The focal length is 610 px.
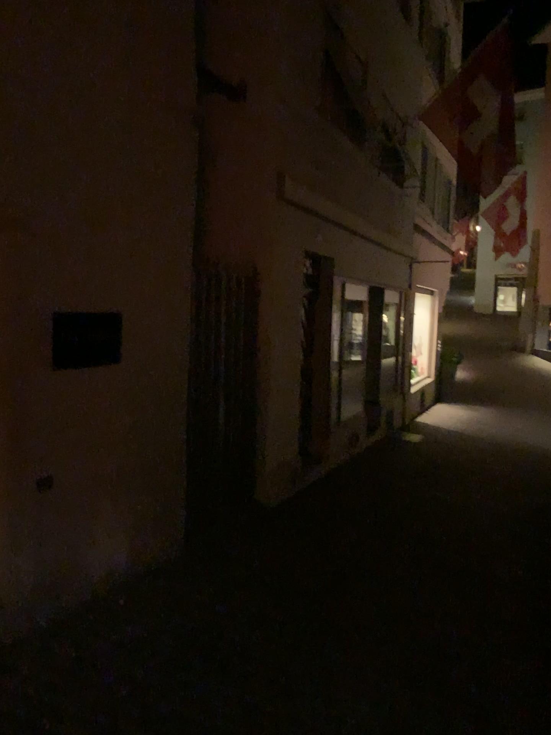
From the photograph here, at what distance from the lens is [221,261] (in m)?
4.72

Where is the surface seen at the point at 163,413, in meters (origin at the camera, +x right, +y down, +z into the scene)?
(-0.74, 0.36, 4.09)

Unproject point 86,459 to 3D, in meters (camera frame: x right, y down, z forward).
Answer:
(-1.07, 0.57, 3.48)

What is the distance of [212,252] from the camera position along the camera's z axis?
4594 mm

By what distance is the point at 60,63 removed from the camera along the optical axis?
301 cm

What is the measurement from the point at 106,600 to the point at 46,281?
5.95 feet

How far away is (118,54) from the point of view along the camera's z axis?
11.1ft

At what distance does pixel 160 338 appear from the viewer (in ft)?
13.1

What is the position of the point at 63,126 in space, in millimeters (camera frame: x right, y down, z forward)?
(-1066, -1176, 3074)

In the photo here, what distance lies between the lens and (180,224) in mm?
4043

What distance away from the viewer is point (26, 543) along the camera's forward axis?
3.13m

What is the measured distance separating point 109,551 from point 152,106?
2.72 meters

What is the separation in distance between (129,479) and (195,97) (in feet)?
8.27

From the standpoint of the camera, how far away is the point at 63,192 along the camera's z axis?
3123mm

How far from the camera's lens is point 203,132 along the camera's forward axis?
419 centimetres
